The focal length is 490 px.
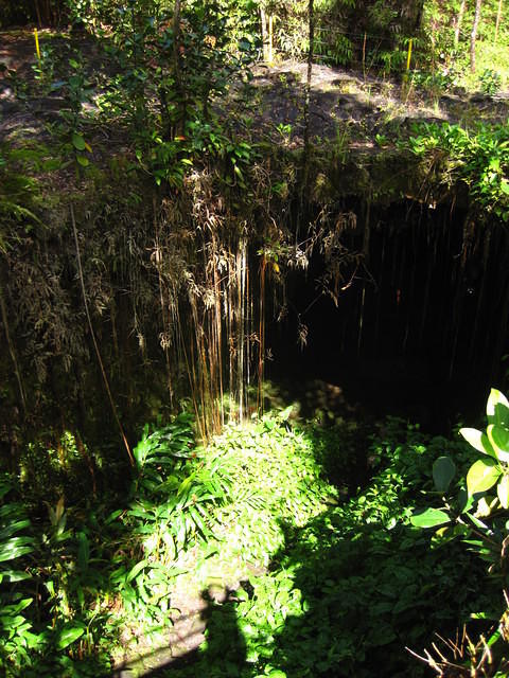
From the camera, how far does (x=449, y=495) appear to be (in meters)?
2.64

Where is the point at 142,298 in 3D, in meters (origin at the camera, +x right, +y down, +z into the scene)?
(-0.83, -0.30, 3.65)

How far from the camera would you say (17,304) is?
3236 mm

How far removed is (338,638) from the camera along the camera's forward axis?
7.80 feet

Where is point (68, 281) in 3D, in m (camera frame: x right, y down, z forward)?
(-1.29, -0.40, 3.43)

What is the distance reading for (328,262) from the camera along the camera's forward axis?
4.43 metres

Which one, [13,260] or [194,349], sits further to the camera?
[194,349]

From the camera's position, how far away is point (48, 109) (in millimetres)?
4566

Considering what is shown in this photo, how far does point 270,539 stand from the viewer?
366cm

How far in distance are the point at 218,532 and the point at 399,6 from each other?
7.18 metres

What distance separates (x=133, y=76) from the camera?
349 centimetres

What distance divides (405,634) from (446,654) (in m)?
0.28

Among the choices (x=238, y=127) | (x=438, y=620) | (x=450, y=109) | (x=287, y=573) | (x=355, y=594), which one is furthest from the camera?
(x=450, y=109)

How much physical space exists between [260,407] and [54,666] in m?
2.56

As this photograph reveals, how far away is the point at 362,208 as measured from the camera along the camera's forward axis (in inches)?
169

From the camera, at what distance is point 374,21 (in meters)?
6.87

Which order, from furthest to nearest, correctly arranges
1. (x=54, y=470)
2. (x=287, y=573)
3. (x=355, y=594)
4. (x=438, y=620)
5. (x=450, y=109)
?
(x=450, y=109) > (x=54, y=470) > (x=287, y=573) > (x=355, y=594) > (x=438, y=620)

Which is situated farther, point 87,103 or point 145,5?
point 87,103

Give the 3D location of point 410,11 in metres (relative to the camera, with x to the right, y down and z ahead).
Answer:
(2.16, -4.53, 6.83)

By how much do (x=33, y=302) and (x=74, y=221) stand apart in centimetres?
61

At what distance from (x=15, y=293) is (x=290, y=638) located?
264 cm

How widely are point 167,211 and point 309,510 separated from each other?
259 centimetres

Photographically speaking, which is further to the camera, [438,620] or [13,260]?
[13,260]
